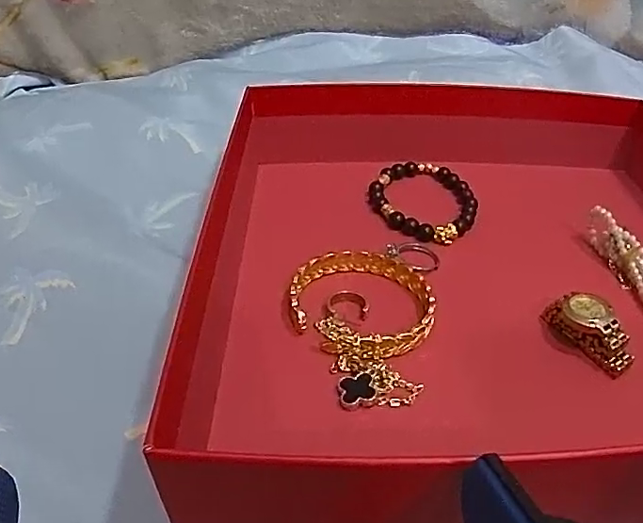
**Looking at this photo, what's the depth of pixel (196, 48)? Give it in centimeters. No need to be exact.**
roughly 48 centimeters

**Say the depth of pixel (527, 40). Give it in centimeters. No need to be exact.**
roughly 46 centimeters

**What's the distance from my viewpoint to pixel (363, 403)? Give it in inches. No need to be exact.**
roughly 7 inches

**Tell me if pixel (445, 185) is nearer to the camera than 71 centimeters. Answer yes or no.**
yes

